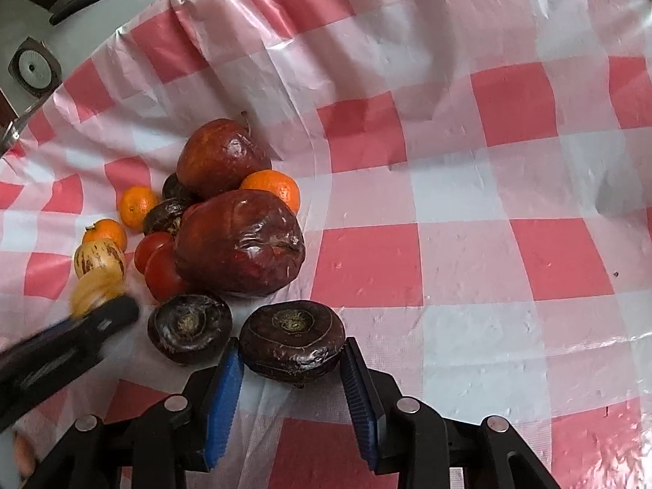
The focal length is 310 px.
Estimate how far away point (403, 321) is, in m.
0.130
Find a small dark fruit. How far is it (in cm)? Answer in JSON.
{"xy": [293, 341], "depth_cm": 10.6}
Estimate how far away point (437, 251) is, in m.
0.146
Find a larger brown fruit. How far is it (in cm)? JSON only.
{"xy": [240, 243], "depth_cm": 13.1}
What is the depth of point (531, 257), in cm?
12.2
